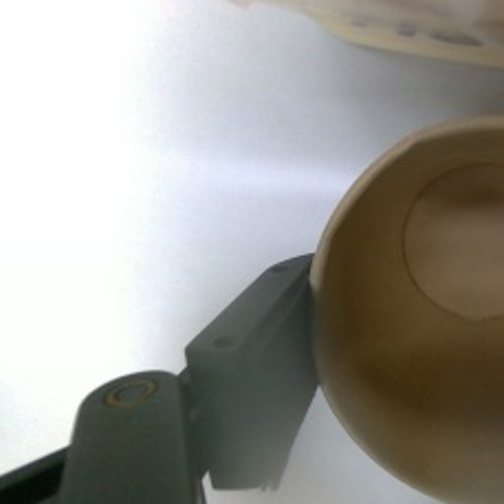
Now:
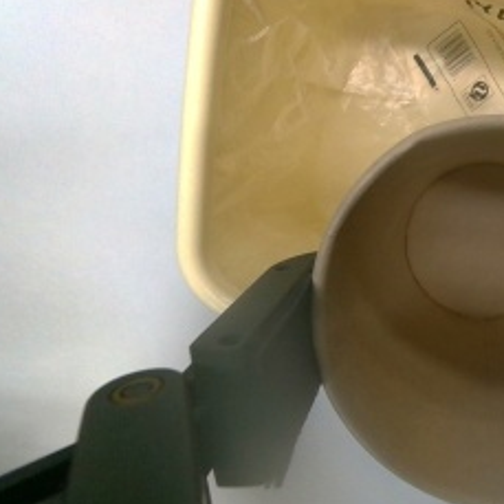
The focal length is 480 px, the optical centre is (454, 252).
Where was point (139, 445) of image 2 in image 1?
on the gripper
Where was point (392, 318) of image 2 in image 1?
moved
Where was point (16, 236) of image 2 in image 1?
out of view
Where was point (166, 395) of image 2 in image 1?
on the gripper
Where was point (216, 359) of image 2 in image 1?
on the gripper
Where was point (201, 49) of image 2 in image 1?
out of view
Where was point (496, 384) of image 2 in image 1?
moved
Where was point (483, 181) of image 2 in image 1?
moved
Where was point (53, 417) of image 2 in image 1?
out of view
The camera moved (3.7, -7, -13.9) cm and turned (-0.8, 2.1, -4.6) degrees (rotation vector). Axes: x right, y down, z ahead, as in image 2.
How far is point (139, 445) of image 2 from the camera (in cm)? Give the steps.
Same point in image 1: it moves with the camera, so can't triangulate
Estimated depth ~ 5.3 cm
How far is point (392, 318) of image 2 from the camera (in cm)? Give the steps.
Same point in image 1: it moved, so can't triangulate
Estimated depth ~ 12.9 cm
